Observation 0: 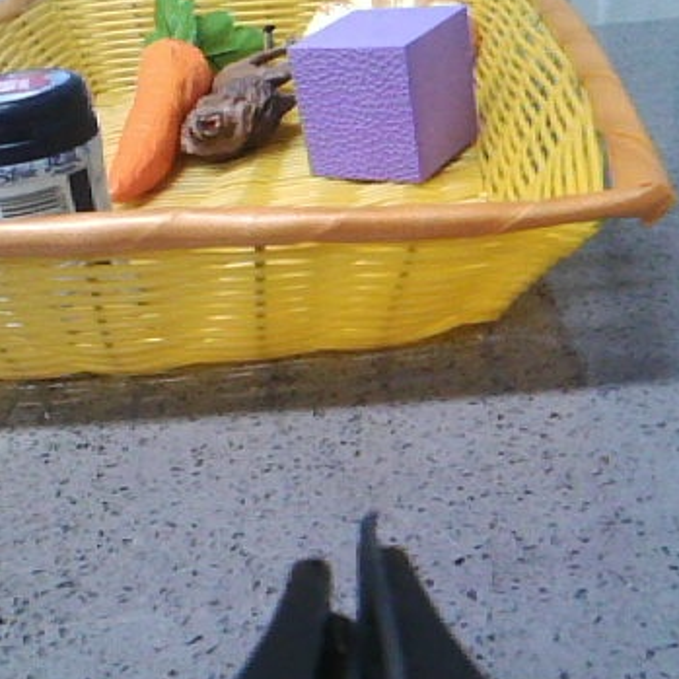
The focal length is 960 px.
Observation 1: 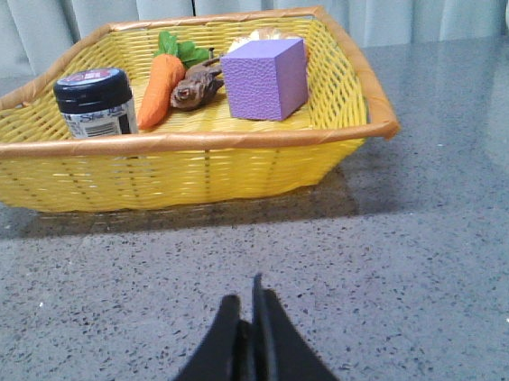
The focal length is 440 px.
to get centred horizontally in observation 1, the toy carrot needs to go right.
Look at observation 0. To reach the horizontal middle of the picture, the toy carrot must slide right.
